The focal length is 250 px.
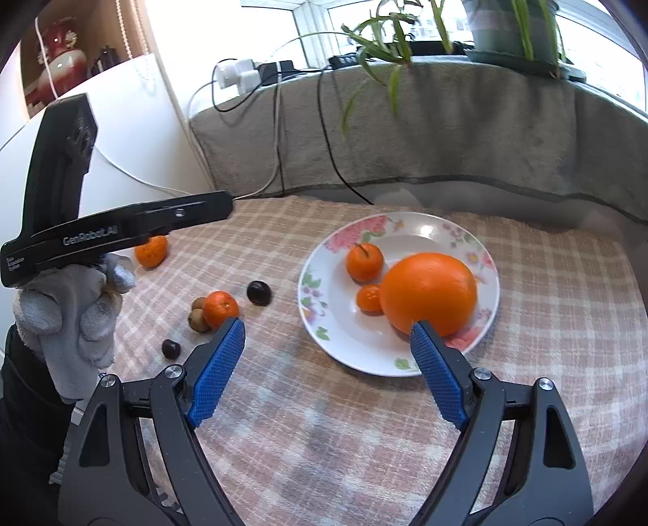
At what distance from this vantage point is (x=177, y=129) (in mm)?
419

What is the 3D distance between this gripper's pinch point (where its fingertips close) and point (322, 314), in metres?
0.079

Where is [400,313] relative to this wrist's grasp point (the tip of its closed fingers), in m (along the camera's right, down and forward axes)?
(0.052, 0.005, 0.039)

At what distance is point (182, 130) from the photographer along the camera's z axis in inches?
16.95

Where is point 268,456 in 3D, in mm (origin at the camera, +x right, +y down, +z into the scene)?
(-44, 154, 141)

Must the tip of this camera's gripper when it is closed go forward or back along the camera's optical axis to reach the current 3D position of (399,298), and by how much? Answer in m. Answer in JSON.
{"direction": "forward", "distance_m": 0.040}

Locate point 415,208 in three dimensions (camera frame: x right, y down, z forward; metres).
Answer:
(0.124, -0.064, 0.324)

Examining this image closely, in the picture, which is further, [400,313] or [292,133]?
[292,133]

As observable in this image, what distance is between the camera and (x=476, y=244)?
0.208m

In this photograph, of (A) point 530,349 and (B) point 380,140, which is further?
(B) point 380,140

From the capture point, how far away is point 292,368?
0.200 meters

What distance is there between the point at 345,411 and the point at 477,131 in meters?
0.319

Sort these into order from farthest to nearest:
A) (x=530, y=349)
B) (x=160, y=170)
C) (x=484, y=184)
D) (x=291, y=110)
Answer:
(x=160, y=170)
(x=291, y=110)
(x=484, y=184)
(x=530, y=349)

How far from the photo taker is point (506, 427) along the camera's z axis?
11.1 centimetres

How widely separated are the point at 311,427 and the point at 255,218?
1.073ft

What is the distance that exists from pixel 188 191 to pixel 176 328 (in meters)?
0.345

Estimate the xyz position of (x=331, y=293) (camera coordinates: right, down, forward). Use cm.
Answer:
(0.5, 3.6, 23.0)

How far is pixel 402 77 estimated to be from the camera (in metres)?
0.226

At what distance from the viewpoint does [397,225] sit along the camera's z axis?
26.4cm

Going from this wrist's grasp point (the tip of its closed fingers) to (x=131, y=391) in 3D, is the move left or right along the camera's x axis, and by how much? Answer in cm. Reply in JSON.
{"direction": "left", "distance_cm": 6.7}

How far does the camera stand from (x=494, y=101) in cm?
19.0

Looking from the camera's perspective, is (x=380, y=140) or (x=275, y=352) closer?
(x=275, y=352)

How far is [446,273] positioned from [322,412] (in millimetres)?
137

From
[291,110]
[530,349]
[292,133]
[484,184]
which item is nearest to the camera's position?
[530,349]

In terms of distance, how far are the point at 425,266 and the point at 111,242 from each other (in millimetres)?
189

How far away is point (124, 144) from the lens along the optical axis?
0.325 meters

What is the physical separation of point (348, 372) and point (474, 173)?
0.913 feet
